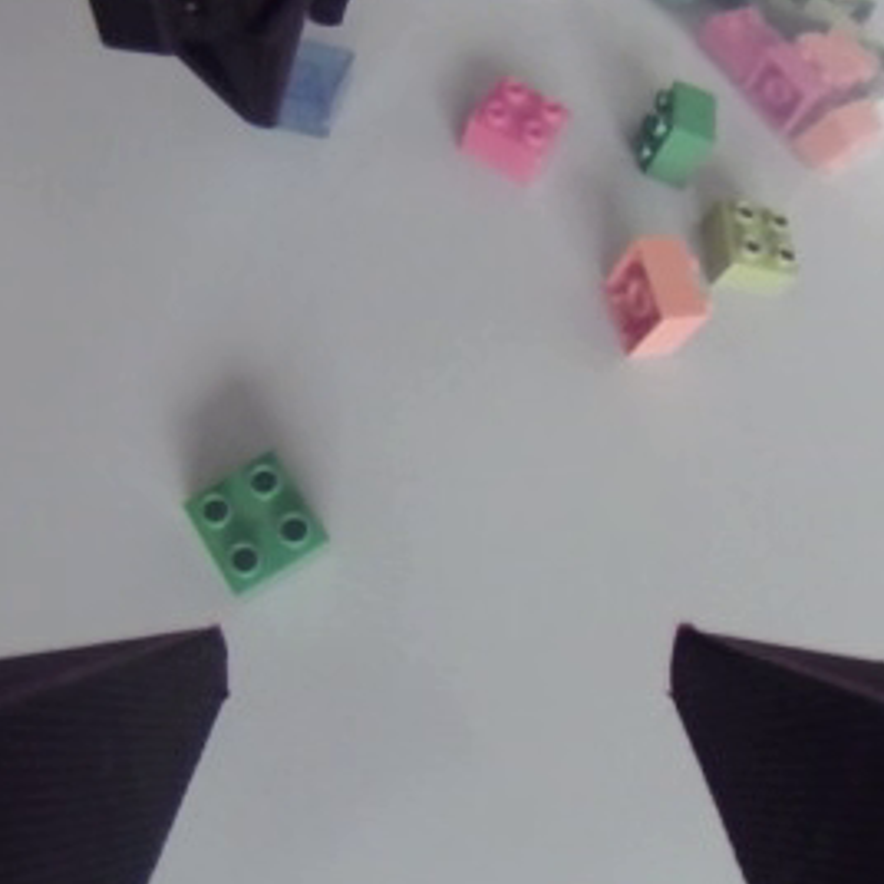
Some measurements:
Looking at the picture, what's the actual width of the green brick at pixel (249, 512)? 0.031m wide.
